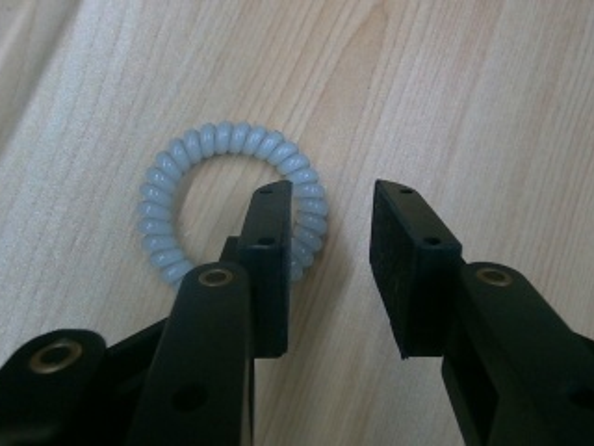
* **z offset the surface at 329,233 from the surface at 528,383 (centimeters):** 7.1
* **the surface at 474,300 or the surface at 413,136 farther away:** surface at 413,136
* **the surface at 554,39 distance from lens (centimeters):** 13.6
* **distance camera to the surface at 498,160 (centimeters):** 13.1
